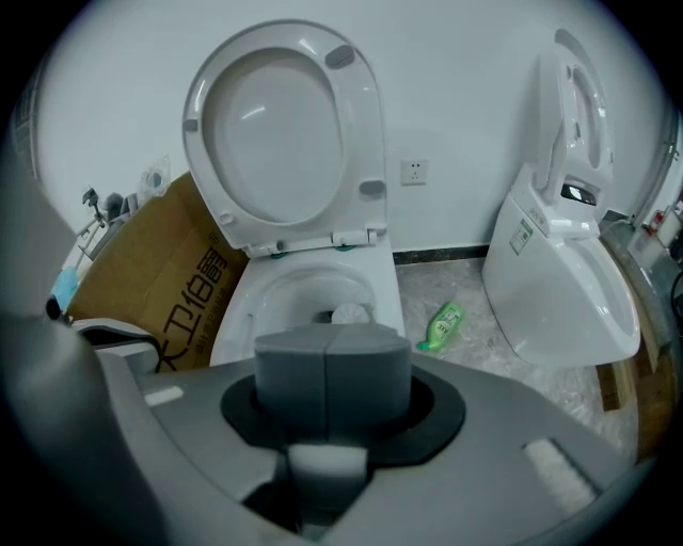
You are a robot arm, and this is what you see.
range the green bottle located at (442, 325) to the spot at pixel (432, 326) = 1.4 inches.
the spot at pixel (432, 326) depth from viewpoint = 21.1 inches.
further back: the spot at pixel (281, 294) or the green bottle located at (442, 325) = The green bottle located at (442, 325).
distance camera to the spot at pixel (344, 205) = 10.6 inches.
the spot at pixel (314, 150) observed depth = 8.5 inches.
distance between the spot at pixel (314, 150) and the spot at pixel (483, 289) = 33.2 inches.
measured depth of the spot at pixel (210, 187) = 9.4 inches.
nearer to lens (the spot at pixel (338, 255) / the spot at pixel (483, 289)) = The spot at pixel (338, 255).
